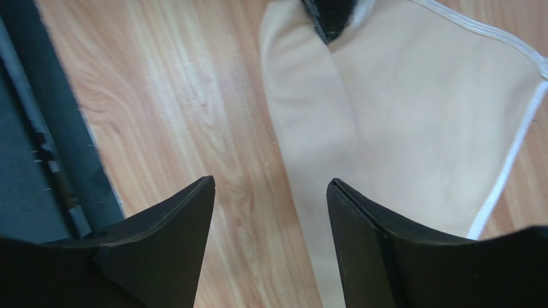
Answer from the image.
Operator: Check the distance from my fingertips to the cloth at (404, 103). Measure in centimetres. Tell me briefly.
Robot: Measured at the fingertips, my distance to the cloth at (404, 103) is 12.4 centimetres.
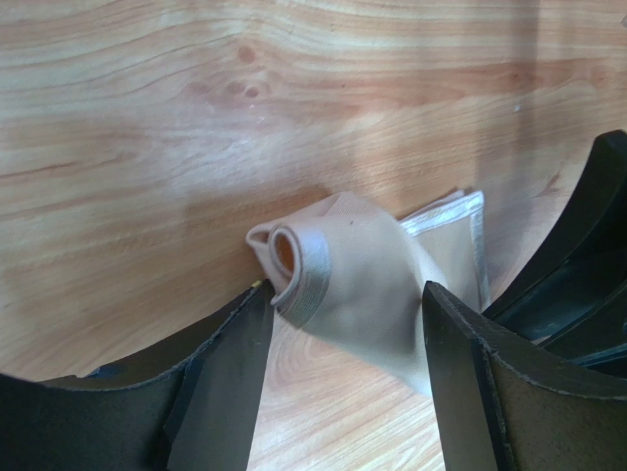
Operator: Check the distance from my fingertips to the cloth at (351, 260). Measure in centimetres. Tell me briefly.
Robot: Measured at the fingertips, my distance to the cloth at (351, 260) is 1.7 centimetres.
